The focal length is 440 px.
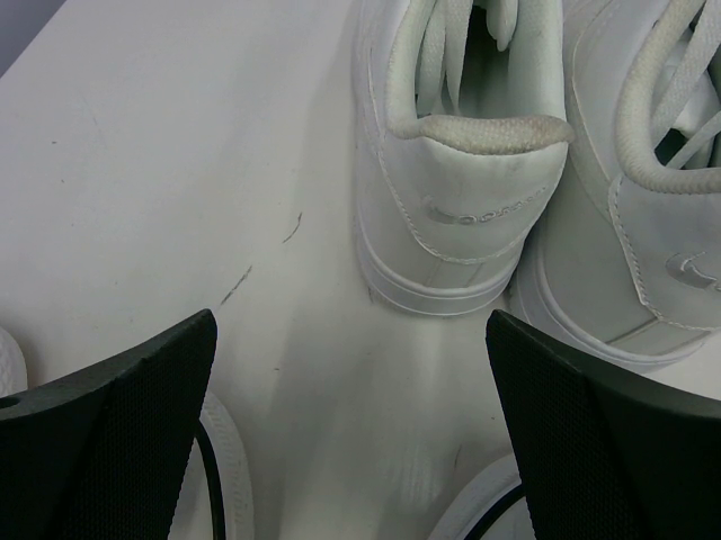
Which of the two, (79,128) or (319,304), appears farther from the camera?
(79,128)

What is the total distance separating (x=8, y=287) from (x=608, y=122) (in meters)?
0.271

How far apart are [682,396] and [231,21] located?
33.5 centimetres

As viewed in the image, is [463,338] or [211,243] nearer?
[463,338]

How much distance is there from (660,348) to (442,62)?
0.434 ft

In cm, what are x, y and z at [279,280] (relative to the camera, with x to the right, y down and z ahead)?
(-4.0, 0.4, 21.7)

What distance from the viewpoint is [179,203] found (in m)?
0.237

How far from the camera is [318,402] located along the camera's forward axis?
0.191 m

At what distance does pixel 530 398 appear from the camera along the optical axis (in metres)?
0.115

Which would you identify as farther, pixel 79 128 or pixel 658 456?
pixel 79 128

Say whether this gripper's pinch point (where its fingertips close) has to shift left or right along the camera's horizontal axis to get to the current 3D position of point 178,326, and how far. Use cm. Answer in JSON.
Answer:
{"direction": "left", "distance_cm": 5.1}

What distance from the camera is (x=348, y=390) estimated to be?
0.633ft

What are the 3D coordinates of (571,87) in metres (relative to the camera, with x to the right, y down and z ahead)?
(0.076, -0.067, 0.159)

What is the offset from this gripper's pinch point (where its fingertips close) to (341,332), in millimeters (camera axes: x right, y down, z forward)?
(-6, 10, 56)

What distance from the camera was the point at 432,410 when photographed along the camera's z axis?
18.9 centimetres

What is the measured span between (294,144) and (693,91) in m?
0.185

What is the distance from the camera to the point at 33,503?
0.066 meters

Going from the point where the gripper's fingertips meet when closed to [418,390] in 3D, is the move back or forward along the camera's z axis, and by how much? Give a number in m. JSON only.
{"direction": "forward", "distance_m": 0.043}

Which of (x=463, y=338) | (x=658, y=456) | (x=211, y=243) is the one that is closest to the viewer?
(x=658, y=456)

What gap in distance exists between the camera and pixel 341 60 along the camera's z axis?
0.286m

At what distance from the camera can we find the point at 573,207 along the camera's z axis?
15.3cm

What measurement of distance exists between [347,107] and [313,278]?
0.115 meters

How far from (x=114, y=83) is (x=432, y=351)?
0.257 metres

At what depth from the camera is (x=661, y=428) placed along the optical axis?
6.6 cm

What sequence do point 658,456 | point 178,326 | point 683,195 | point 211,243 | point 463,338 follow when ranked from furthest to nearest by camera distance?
point 211,243 → point 463,338 → point 178,326 → point 683,195 → point 658,456

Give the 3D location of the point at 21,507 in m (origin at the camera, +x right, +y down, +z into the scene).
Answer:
(-0.050, 0.035, 0.065)

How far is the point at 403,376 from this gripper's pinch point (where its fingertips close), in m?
0.058
